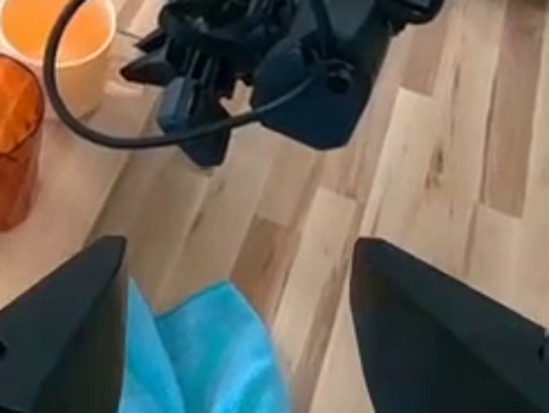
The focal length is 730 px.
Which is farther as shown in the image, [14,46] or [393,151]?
[393,151]

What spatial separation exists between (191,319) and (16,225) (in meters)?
0.15

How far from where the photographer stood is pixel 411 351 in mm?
89

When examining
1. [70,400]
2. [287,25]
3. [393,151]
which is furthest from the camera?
[393,151]

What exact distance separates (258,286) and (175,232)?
0.08m

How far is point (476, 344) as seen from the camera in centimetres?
7.7

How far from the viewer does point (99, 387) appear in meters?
0.08

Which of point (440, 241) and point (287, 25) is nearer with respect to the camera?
point (287, 25)

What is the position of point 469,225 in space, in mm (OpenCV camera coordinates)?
(167, 15, 660)

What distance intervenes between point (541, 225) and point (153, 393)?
37.7 cm

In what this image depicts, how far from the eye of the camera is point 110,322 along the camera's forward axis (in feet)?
0.29

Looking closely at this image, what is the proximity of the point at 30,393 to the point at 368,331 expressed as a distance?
53mm

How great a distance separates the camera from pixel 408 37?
0.77 metres

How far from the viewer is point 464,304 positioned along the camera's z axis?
0.09 m

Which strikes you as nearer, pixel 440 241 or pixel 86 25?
pixel 86 25

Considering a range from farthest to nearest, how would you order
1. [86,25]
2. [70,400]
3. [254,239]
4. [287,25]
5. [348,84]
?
[254,239]
[86,25]
[287,25]
[348,84]
[70,400]

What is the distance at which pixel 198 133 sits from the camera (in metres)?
0.43

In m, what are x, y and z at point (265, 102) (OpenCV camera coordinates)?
(-0.006, -0.058, 0.401)

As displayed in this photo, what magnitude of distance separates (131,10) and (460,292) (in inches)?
26.45

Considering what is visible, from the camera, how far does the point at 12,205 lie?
0.49 m

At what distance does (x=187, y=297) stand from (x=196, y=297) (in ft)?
0.04

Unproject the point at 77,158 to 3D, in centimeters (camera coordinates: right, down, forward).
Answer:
(-15.6, -3.8, 55.9)

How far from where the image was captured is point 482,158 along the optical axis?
70.4cm
